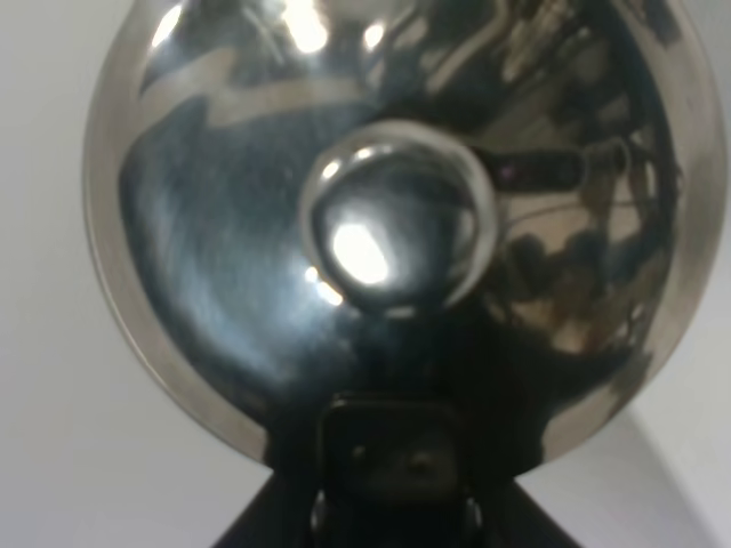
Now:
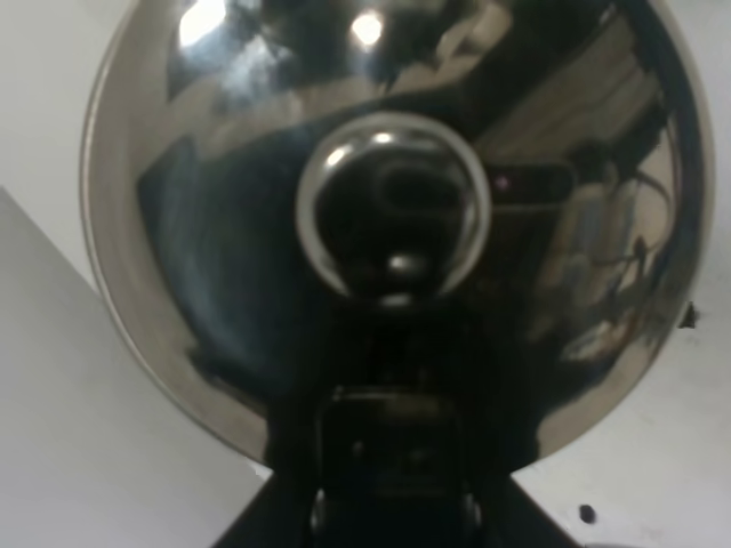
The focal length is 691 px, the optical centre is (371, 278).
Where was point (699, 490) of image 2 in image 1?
out of view
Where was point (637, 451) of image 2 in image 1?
out of view
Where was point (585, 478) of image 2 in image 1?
out of view
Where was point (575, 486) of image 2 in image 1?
out of view
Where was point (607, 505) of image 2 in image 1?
out of view
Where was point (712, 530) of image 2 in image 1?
out of view
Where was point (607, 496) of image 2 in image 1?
out of view
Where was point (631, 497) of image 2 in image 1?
out of view
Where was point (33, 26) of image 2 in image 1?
out of view
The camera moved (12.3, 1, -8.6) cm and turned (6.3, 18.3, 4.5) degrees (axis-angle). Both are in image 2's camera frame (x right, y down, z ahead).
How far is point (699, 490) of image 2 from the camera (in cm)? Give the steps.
In image 1: out of view, so can't triangulate
Depth by eye ≈ 25.1 cm
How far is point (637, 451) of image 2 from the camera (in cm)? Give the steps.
In image 1: out of view, so can't triangulate
Depth by eye ≈ 25.6 cm
